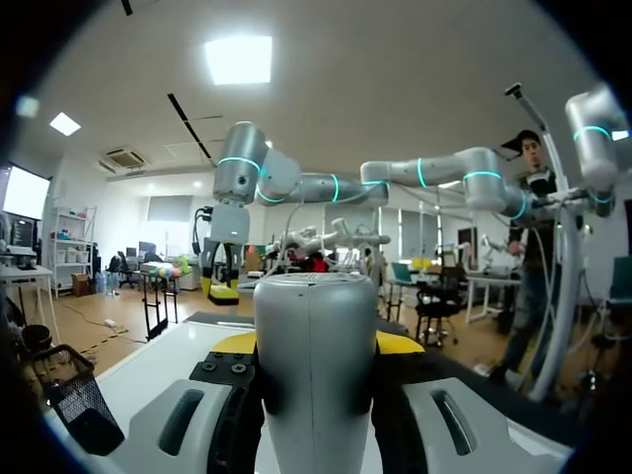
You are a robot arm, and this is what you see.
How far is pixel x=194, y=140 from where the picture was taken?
2.45 metres
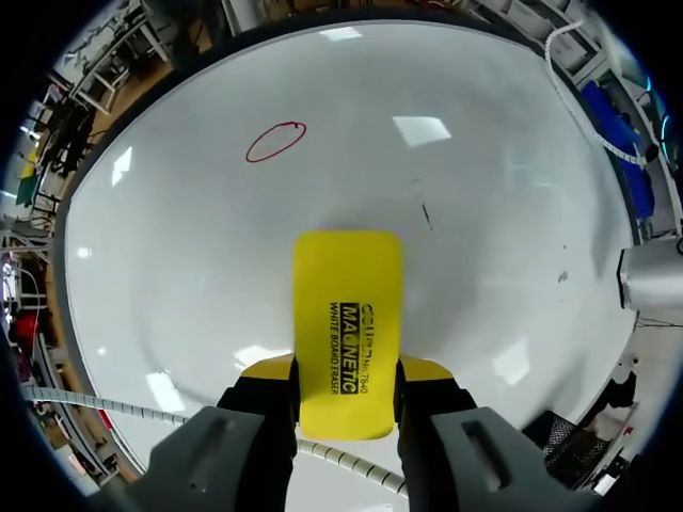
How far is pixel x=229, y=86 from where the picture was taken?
0.14 metres
